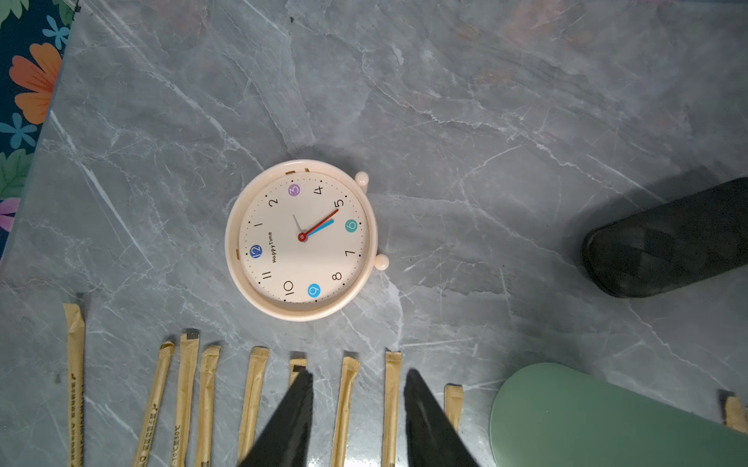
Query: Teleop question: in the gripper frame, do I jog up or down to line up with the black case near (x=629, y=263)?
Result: Down.
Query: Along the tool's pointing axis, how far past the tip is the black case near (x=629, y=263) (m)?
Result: 0.110 m.
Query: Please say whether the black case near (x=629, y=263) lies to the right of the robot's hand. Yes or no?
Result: Yes.
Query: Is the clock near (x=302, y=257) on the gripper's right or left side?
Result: Left.
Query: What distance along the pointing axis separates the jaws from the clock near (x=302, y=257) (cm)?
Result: 12.2 cm.
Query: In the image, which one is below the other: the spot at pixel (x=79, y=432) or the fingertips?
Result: The spot at pixel (x=79, y=432).
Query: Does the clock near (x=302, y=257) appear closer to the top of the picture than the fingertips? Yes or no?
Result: Yes.
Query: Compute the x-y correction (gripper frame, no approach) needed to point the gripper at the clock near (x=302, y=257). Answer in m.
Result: Left by 0.049 m; down by 0.025 m.
